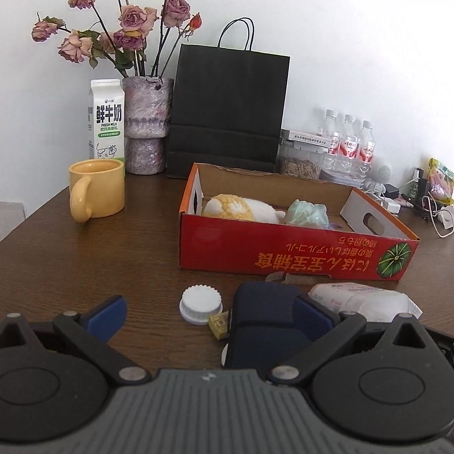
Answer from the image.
Prompt: If the screen darkens row by row starting at the top, which of the white cap at pixel (200, 301) or the plush toy at pixel (224, 205) goes dark first? Format: JSON
Response: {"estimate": "the plush toy"}

Prompt: If a curtain were drawn across the photo starting from the right edge, would the yellow mug at pixel (95, 180) be hidden before the centre is? Format: JSON
Response: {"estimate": "no"}

Prompt: Turning the picture a quarter turn clockwise, is the white cap at pixel (200, 301) then above or below the yellow mug at pixel (95, 180)? Format: JSON
Response: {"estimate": "below"}

Prompt: Which would take fewer copies to span the length of a table: the white cap at pixel (200, 301) or the yellow mug at pixel (95, 180)? Format: JSON
Response: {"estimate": "the yellow mug"}

